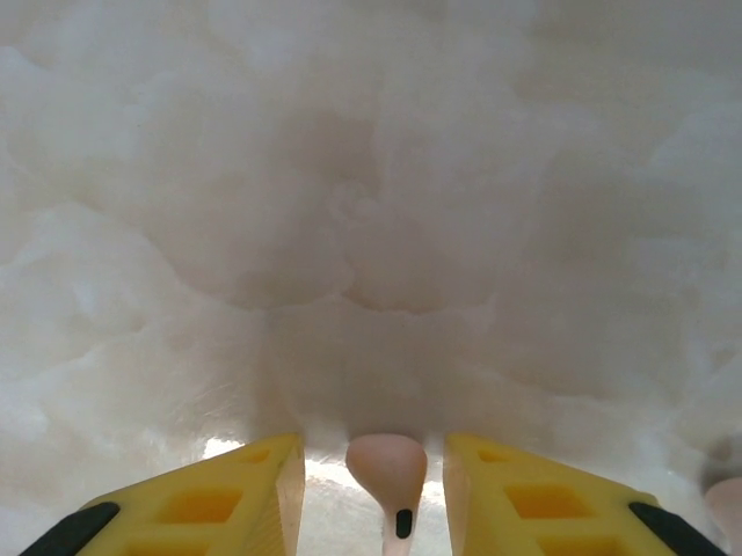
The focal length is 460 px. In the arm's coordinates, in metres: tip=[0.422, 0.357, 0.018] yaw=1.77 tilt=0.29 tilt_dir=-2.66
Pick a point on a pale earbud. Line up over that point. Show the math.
Pale earbud: at (388, 470)
Going straight down, the gripper lands at: (374, 455)
Error right in the picture: about 0.003 m
Error up in the picture: about -0.002 m
Picture right, in the arm's axes = (cos(yaw), sin(yaw)) = (cos(1.77), sin(1.77)) = (-0.198, 0.980)
Picture up, in the arm's axes = (-sin(yaw), cos(yaw)) = (-0.980, -0.198)
Move = error right * picture right + error up * picture up = 0.003 * (-0.198, 0.980) + (-0.002) * (-0.980, -0.198) = (0.001, 0.003) m
New position = tip + move = (0.422, 0.357) + (0.001, 0.003) = (0.423, 0.360) m
Distance to move = sqrt(0.001^2 + 0.003^2) = 0.003 m
Already lined up (within 0.02 m)? 0.003 < 0.02, so yes
